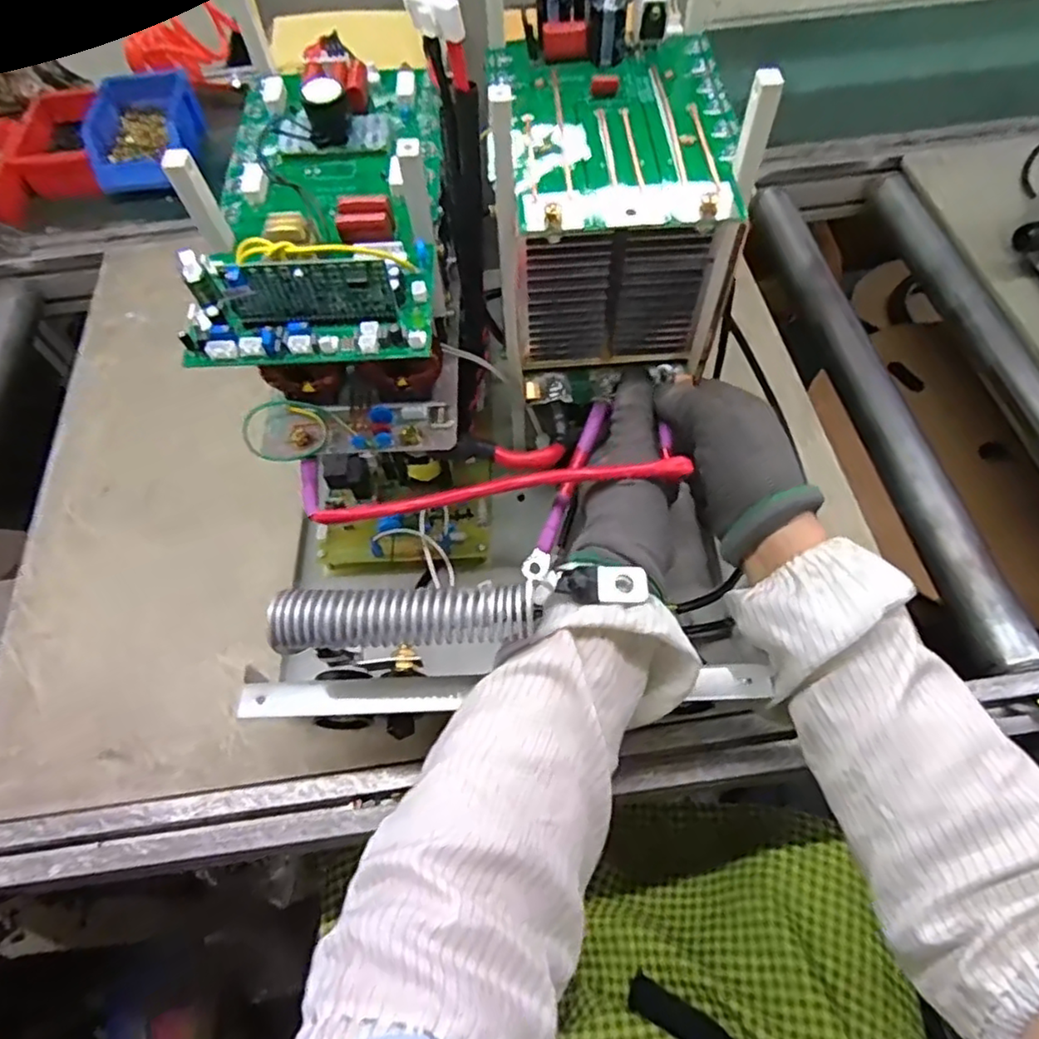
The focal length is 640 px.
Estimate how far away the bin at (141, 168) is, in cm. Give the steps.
Endpoints: (81, 133), (206, 133)
Real span ≈ 15.0 cm
Span in the image = 206 - 81 = 125 px
Depth = focal length · real span / span in the image = 640 · 15.0 / 125 = 76.8 cm
